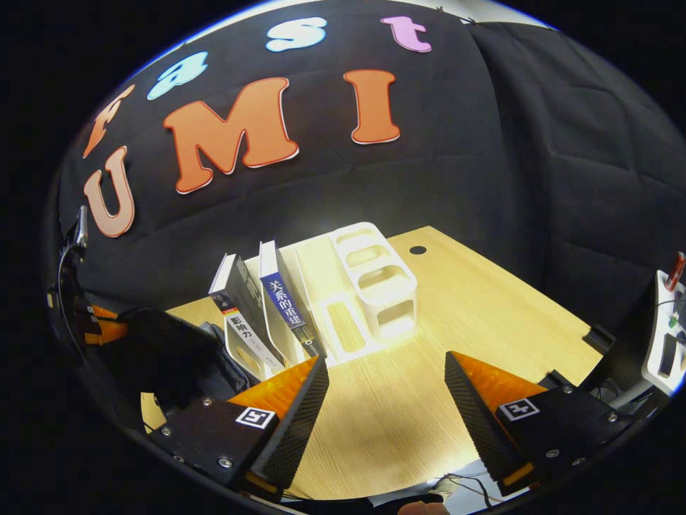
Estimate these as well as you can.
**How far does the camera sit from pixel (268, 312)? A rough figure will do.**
Approximately 38 centimeters.

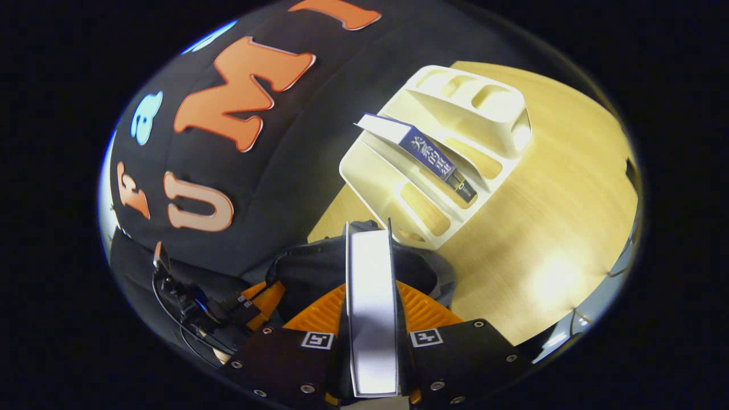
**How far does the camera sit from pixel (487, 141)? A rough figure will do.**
Approximately 27 centimeters.

